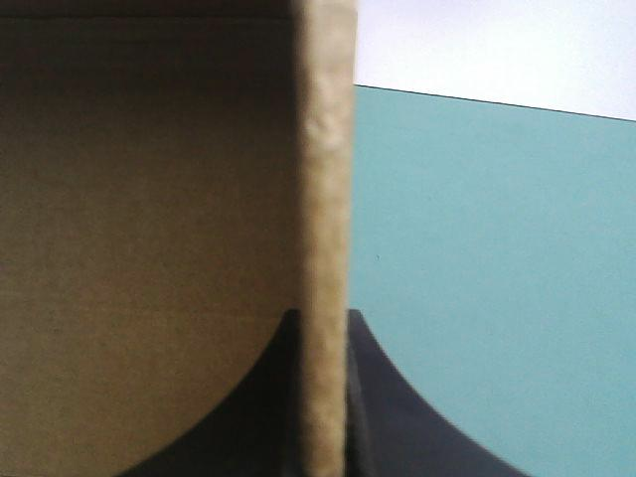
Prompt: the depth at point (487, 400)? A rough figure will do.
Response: About 0.43 metres from the camera.

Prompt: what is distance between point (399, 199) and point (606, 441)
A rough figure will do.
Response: About 0.28 metres, straight-line.

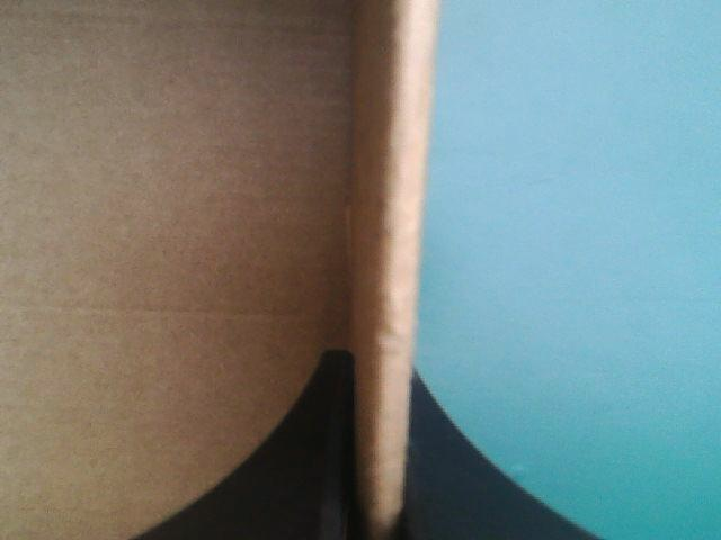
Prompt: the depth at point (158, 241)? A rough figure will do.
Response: About 0.16 metres from the camera.

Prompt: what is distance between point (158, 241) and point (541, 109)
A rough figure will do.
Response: About 0.13 metres, straight-line.

